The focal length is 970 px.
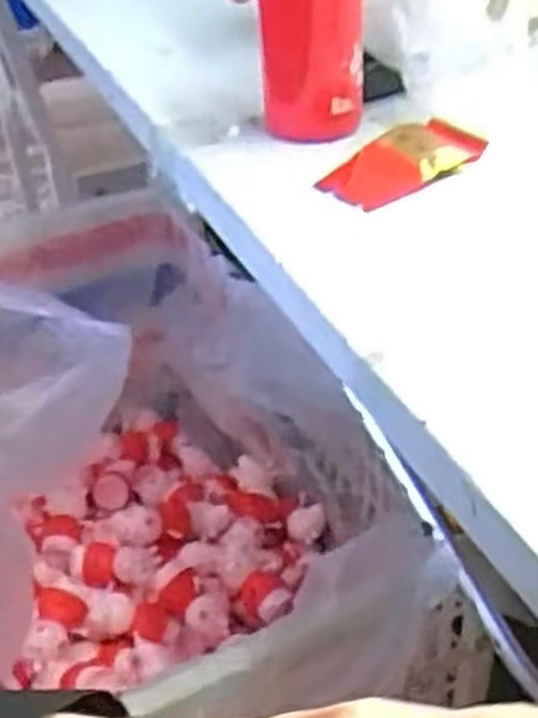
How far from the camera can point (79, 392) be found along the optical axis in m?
0.98

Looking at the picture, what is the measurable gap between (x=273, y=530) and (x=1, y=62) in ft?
3.11

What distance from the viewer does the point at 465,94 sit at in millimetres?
685

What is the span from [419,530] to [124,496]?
604 millimetres

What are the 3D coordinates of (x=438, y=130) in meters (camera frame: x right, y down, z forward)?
(0.119, -0.158, 0.689)

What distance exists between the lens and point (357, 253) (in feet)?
2.13

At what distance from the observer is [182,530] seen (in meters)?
1.22

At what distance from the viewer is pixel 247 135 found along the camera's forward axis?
738mm

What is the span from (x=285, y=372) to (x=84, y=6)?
0.52 meters

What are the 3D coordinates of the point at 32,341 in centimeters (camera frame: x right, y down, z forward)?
(-31.0, -1.9, 132.2)

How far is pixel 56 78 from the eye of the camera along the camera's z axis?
1.67 metres

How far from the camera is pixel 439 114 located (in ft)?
2.29

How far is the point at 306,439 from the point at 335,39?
573 millimetres

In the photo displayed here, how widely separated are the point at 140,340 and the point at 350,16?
86.0 cm

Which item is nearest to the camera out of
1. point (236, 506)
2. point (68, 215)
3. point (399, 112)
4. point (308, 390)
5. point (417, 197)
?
point (417, 197)

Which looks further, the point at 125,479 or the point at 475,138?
the point at 125,479

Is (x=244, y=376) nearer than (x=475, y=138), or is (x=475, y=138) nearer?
(x=475, y=138)

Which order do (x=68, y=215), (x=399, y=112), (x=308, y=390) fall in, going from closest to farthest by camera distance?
(x=399, y=112)
(x=308, y=390)
(x=68, y=215)

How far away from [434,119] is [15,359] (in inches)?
31.80

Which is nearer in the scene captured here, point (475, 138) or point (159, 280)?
point (475, 138)

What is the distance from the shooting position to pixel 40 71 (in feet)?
5.33

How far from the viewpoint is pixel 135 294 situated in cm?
145.0

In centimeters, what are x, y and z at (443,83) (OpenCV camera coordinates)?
(12.2, -19.0, 68.9)
